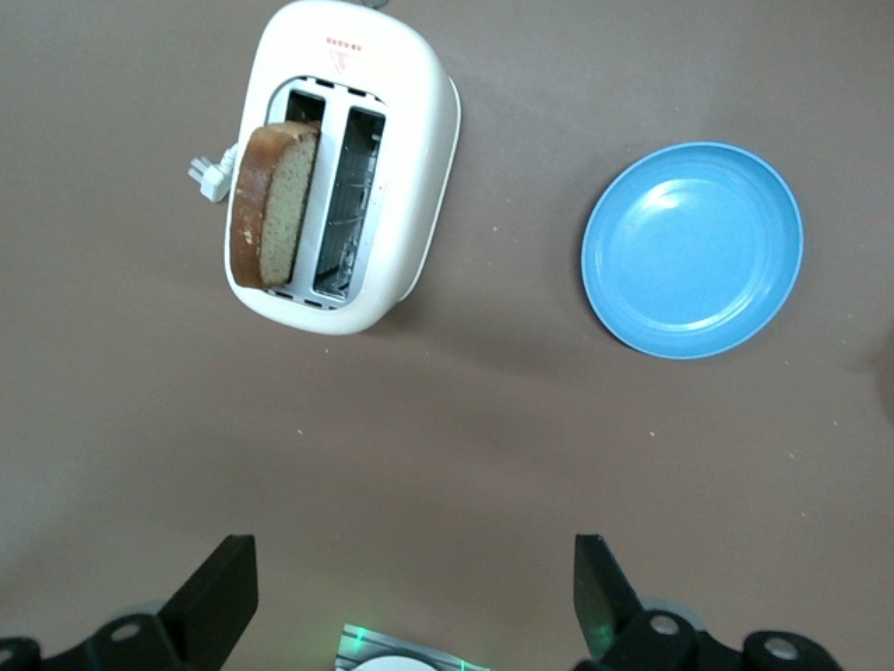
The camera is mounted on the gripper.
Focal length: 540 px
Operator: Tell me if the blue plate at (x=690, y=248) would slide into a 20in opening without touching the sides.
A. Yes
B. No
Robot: A.
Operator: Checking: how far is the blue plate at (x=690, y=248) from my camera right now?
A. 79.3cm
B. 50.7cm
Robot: B.
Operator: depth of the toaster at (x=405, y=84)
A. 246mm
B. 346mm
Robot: B.
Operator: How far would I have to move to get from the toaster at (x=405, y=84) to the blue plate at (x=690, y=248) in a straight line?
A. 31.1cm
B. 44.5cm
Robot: A.
